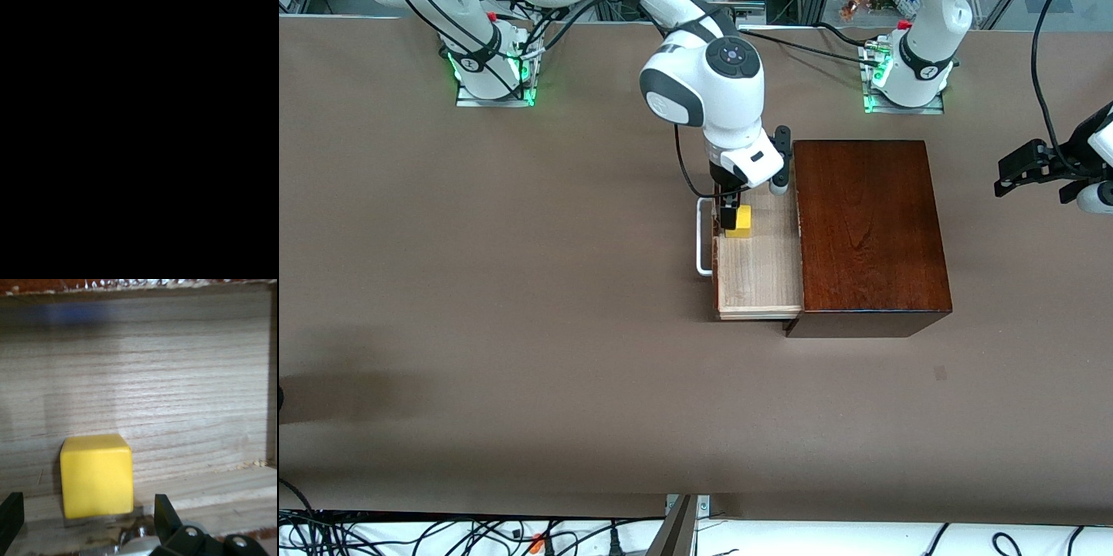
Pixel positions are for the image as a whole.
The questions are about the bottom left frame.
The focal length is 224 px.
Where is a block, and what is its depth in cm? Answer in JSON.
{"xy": [96, 474], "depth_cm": 14.9}
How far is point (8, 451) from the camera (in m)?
0.186
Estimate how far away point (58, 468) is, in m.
0.193
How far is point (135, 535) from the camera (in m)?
0.152
